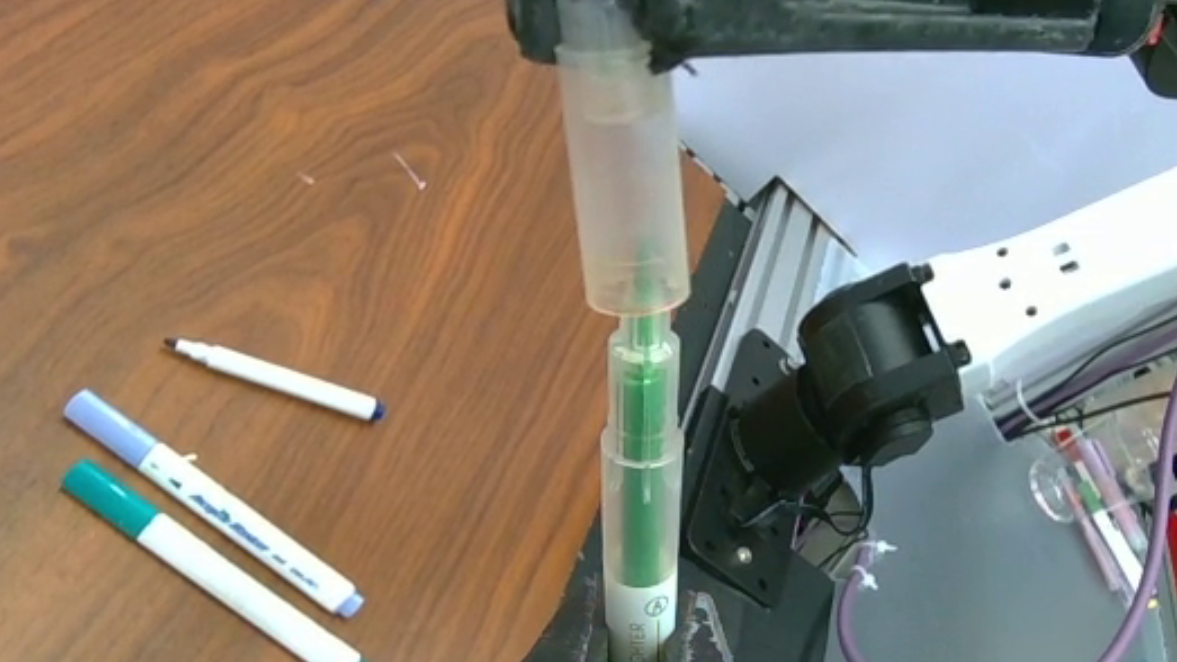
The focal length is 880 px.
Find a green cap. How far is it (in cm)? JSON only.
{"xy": [88, 482], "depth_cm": 29.5}
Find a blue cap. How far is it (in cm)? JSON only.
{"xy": [129, 442], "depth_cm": 30.8}
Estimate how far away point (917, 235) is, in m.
0.742
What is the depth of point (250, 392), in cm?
35.5
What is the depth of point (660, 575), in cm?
11.4
